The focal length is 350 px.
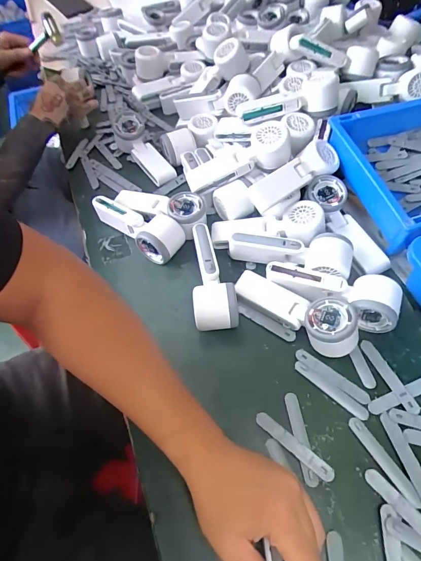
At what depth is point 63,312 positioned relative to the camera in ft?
1.060

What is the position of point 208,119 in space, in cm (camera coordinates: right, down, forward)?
(-0.4, -29.4, 64.1)

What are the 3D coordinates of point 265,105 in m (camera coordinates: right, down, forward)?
(0.091, -0.292, 0.585)

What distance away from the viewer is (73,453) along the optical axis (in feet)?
1.403

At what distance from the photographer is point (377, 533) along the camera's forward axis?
0.340 meters

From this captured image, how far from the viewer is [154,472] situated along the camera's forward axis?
1.243 feet

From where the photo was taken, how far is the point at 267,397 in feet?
1.372

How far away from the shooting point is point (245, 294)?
47.9 cm

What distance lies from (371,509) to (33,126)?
78.2cm

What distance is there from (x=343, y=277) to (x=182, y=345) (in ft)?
0.754

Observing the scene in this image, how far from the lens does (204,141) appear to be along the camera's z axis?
0.637 m

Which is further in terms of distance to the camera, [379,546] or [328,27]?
[328,27]

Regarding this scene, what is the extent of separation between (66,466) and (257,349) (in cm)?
27.1

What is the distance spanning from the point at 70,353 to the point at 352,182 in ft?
1.647

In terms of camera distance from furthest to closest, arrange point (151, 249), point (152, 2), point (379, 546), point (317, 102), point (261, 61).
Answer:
point (152, 2), point (261, 61), point (317, 102), point (151, 249), point (379, 546)

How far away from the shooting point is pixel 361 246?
1.650ft

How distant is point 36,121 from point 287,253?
1.758 ft

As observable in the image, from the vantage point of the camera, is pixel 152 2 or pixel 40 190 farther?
pixel 152 2

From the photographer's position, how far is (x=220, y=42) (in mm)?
682

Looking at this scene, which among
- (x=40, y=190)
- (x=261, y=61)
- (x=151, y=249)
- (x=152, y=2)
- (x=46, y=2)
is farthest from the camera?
(x=46, y=2)

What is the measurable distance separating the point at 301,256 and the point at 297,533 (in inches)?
12.53

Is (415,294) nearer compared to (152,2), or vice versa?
(415,294)

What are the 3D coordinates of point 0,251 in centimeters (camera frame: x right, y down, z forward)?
(-19.8, -2.7, 33.0)
